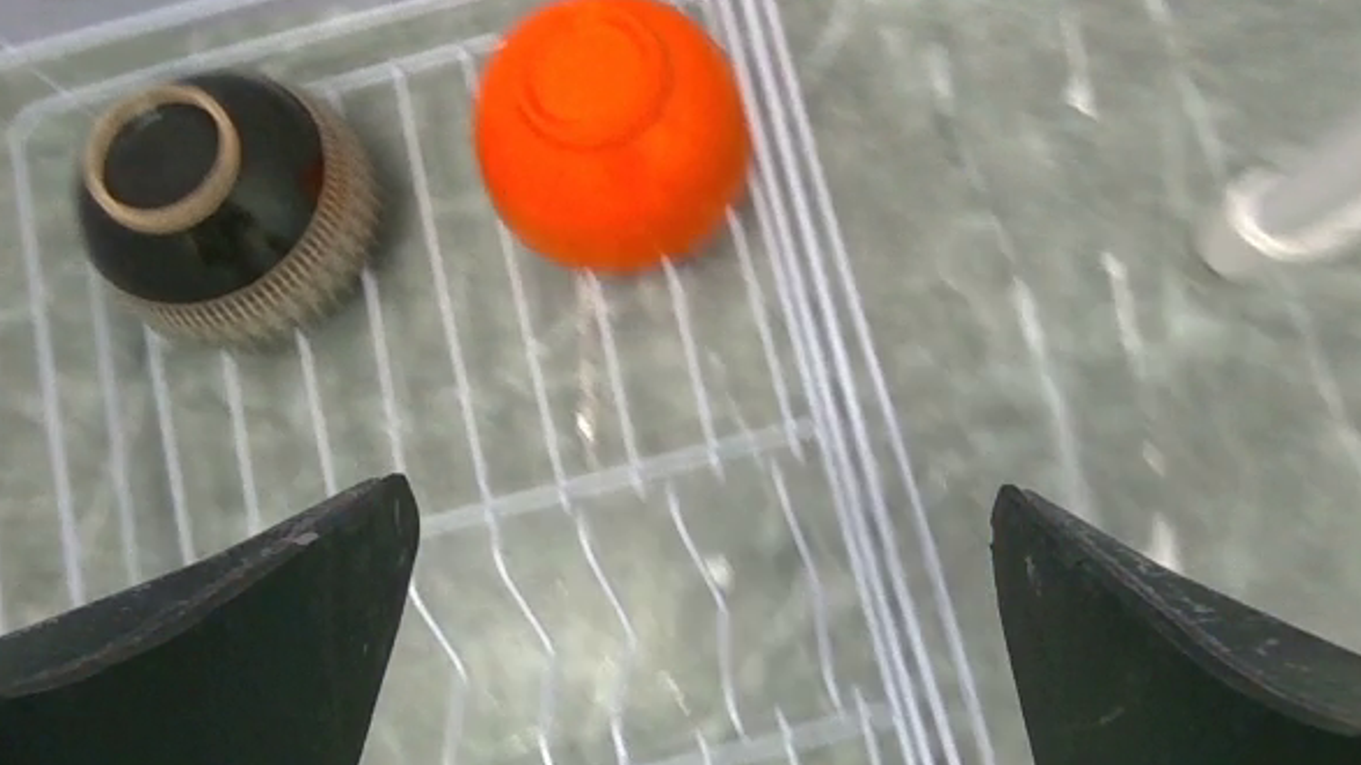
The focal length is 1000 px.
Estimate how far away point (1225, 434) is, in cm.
40.0
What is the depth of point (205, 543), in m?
0.411
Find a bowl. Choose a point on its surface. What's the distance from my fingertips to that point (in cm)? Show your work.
Where the fingertips would meet: pixel (700, 506), depth ≈ 14.9 cm
Bowl: pixel (228, 207), depth ≈ 35.5 cm
Ahead = object depth − fingertip depth = 35.5 − 14.9 = 20.6 cm
Right of the fingertips ≈ -17.7 cm
Down from the fingertips ≈ -8.2 cm
Total distance = √(ahead² + right² + down²) = √(20.6² + (-17.7)² + (-8.2)²) = 28.4 cm
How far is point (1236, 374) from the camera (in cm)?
40.4
